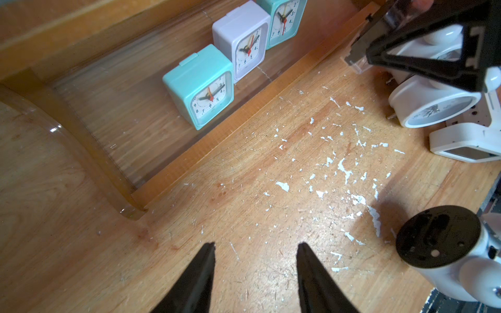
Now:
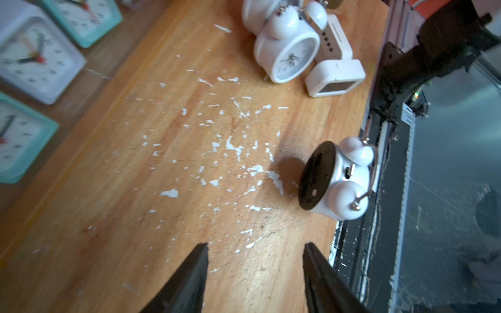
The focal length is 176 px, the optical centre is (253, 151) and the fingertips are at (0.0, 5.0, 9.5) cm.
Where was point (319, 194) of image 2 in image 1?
[447, 258]
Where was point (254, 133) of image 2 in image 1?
[365, 164]
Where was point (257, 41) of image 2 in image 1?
[406, 82]
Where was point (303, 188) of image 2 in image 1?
[406, 241]
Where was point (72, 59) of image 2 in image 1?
[257, 55]
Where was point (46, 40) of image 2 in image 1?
[257, 39]
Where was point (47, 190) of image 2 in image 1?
[215, 145]
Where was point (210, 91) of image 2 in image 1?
[337, 111]
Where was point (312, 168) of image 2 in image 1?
[426, 226]
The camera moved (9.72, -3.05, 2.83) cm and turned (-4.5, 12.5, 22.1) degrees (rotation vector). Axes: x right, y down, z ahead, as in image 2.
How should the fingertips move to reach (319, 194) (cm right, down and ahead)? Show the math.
Match in image 1: (447, 258)
Lens distortion: small
Without the rotation = (447, 258) rotated by (4.5, -12.5, -22.1) degrees = (391, 166)
Parallax in x = 391 - 319 = 72 px
Pixels from centre = 391 - 253 = 138 px
Depth = (focal length × move right - pixels from centre × move ahead) / parallax = (176 × 9.72 - 138 × 2.83) / 72 = (1710.72 - 390.54) / 72 = 1320.18 / 72 = 18.3 cm
Right of the camera ≈ 7.0 cm
Down from the camera ≈ 4.2 cm
Offset = (right, down, depth) - fingertips = (7.0, 4.2, 18.3) - (0.0, 5.0, 9.5) = (7.0, -0.8, 8.8) cm
Would closing now pinch that exact spot? no
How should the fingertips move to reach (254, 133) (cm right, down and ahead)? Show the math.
Match in image 1: (365, 164)
Lens distortion: small
Without the rotation = (365, 164) rotated by (4.5, -12.5, -22.1) degrees = (313, 118)
Parallax in x = 313 - 254 = 59 px
Pixels from centre = 313 - 253 = 60 px
Depth = (focal length × move right - pixels from centre × move ahead) / parallax = (176 × 9.72 - 60 × 2.83) / 59 = (1710.72 - 169.8) / 59 = 1540.92 / 59 = 26.1 cm
Right of the camera = (x - centre x) × depth / focal length = (254 - 253) × 26.1 / 176 = 0.1 cm
Down from the camera = (y - centre y) × depth / focal length = (133 - 151) × 26.1 / 176 = -2.7 cm
Offset = (right, down, depth) - fingertips = (0.1, -2.7, 26.1) - (0.0, 5.0, 9.5) = (0.1, -7.7, 16.6) cm
Would closing now pinch that exact spot? no
